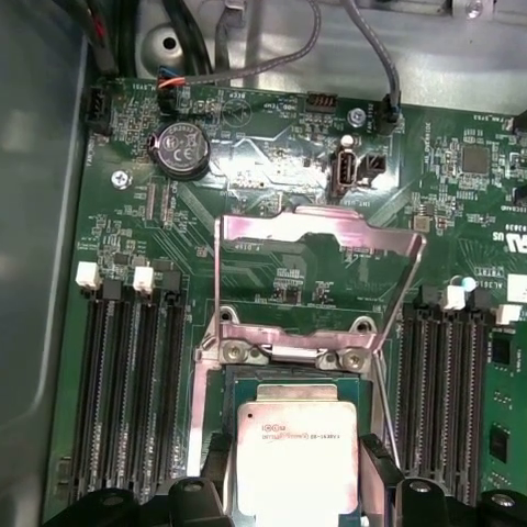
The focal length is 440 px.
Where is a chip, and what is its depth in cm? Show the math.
Pixel: (475, 156)
Edges: (462, 160), (490, 160)
Span in pixels = 490 − 462 = 28 px
Real span ≈ 1.2 cm
Depth = focal length × real span / span in pixels = 440 × 1.2 / 28 = 18.9 cm
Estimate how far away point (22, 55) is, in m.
0.132
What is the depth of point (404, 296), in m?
0.175
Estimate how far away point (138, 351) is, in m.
0.168
